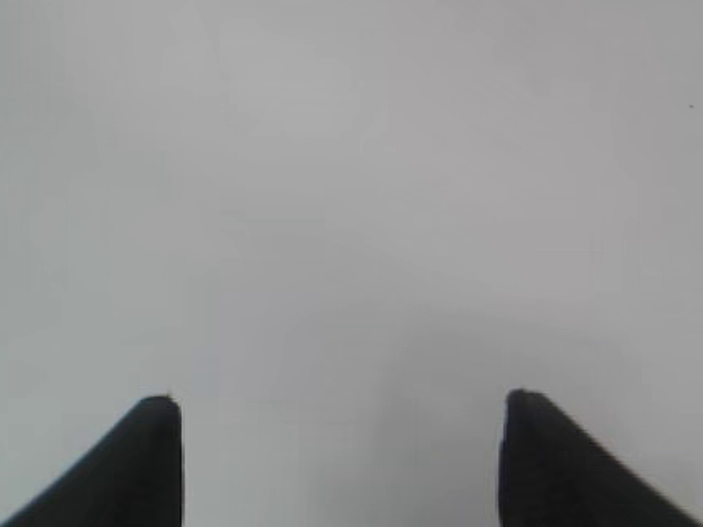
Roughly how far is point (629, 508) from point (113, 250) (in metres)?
0.296

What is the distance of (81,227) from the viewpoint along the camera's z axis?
349mm

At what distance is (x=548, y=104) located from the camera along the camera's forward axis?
341mm

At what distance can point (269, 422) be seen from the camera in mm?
361

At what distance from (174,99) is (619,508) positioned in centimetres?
29.0

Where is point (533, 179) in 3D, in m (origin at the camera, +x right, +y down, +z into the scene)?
(0.077, -0.036, 0.346)

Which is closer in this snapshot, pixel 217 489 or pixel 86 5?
pixel 86 5

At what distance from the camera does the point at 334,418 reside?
36.1 cm

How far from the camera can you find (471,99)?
0.341 m

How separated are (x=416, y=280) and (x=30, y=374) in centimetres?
17.5

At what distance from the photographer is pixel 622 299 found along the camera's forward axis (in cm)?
35.3

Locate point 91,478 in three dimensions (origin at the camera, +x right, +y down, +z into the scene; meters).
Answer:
(-0.030, 0.024, 0.093)

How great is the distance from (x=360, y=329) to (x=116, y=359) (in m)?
0.109

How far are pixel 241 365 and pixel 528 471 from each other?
26.3 centimetres

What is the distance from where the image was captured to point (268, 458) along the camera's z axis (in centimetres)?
36.3

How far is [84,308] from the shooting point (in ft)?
1.161

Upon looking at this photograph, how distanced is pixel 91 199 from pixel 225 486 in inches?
5.52

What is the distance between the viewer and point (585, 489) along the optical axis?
91 millimetres

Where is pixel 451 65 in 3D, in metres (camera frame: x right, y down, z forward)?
(0.042, -0.083, 0.339)
